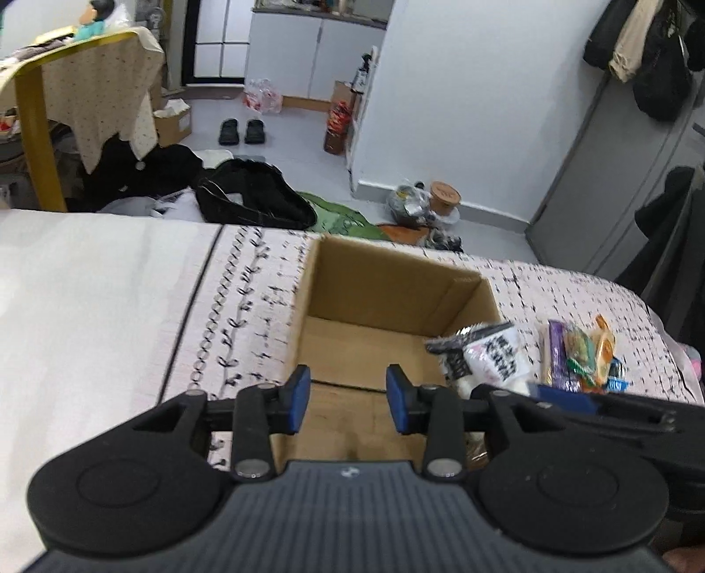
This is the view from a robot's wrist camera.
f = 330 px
the camera and pixel <230, 301> less than 200 mm apart?
=> No.
camera to pixel <78, 202> distance pls
I need it in mm.
=> 860
how far away is pixel <613, 256> from the camera in this shot
I need it in mm.
=> 959
how far away is pixel <171, 88> from the camera in this shot
I need it in mm.
=> 2159
ok so pixel <254, 338> and pixel <472, 218>, which one is further away from the camera in this shot
=> pixel <472, 218>
